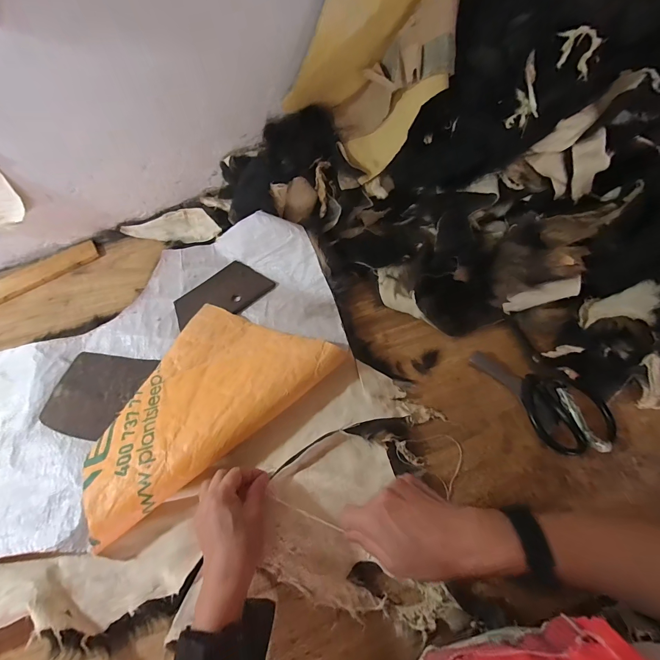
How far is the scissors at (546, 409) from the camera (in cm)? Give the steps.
Opposite edges: (469, 356), (612, 449)
Real size across the view ≈ 24.2 cm
Size in the image = √((612 − 469)² + (449 − 356)²) = 171 px
Focal length ≈ 340 px
Distance = focal length × real size ÷ size in the image = 340 × 24.2 ÷ 171 = 48.1 cm
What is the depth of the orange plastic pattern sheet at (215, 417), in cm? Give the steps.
Opposite edges: (91, 546), (344, 349)
Real size across the view ≈ 45.8 cm
Size in the image = √((344 − 91)² + (546 − 349)²) = 321 px
Distance = focal length × real size ÷ size in the image = 340 × 45.8 ÷ 321 = 48.5 cm
